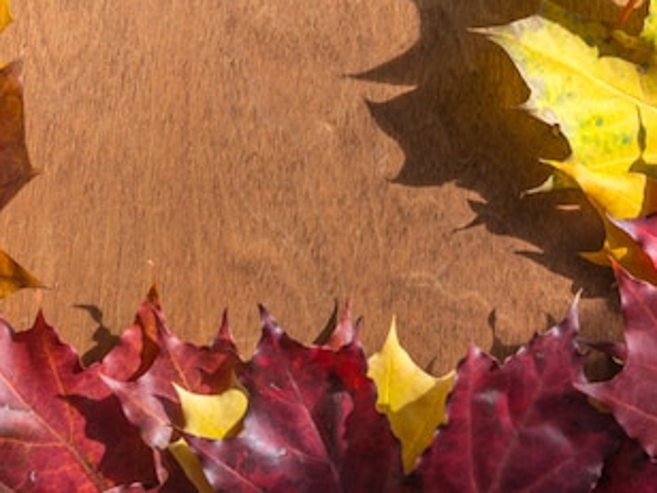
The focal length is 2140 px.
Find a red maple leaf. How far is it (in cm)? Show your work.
Position in the image: (165, 370)
Edge pixels: (120, 400), (229, 331)
Size in pixels = √((229 − 120)² + (400 − 331)²) = 129 px
Physical size ≈ 3.4 cm
Depth = focal length × physical size / size in pixels = 2140 × 3.4 / 129 = 56.4 cm
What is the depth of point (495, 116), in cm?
61.1
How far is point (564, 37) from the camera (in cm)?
59.6
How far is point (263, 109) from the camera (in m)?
0.618
